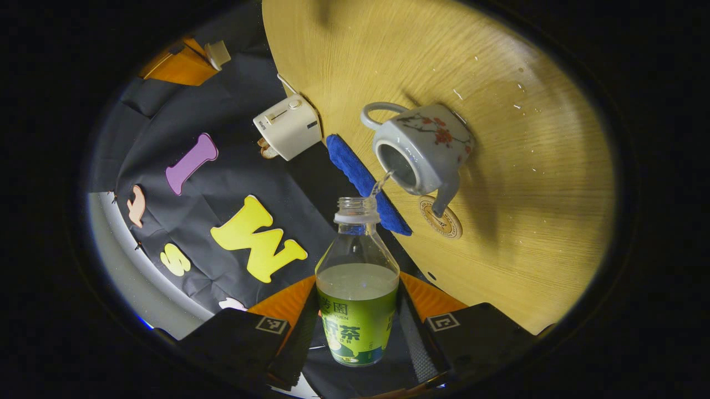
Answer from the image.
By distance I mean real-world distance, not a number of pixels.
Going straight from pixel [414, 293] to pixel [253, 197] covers 61.9 centimetres.
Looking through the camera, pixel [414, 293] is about 8.9 centimetres away.
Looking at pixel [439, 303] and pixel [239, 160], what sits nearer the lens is pixel [439, 303].
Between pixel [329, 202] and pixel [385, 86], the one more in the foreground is pixel [385, 86].
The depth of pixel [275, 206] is 57.7 centimetres.
